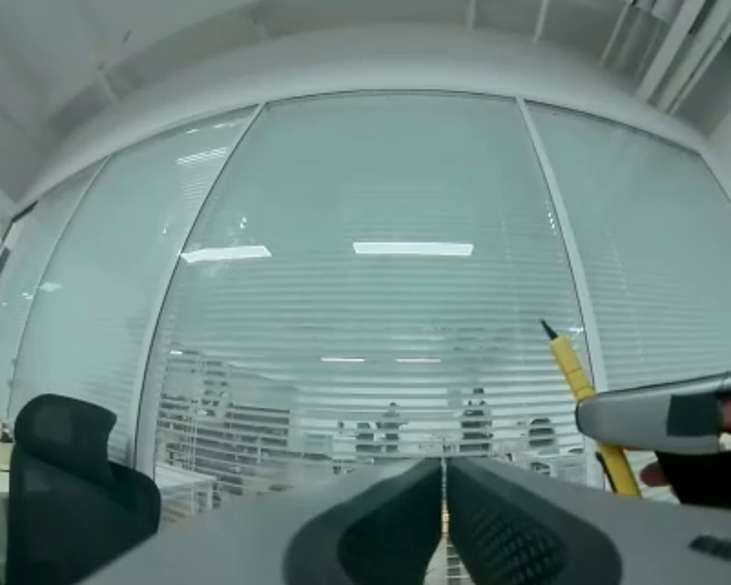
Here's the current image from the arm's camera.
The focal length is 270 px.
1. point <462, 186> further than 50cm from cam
Yes.
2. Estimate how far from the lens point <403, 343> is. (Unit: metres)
0.556m.
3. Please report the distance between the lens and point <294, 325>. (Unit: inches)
24.4in.
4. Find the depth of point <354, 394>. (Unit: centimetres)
53.1cm.
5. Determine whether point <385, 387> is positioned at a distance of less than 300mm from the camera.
No.
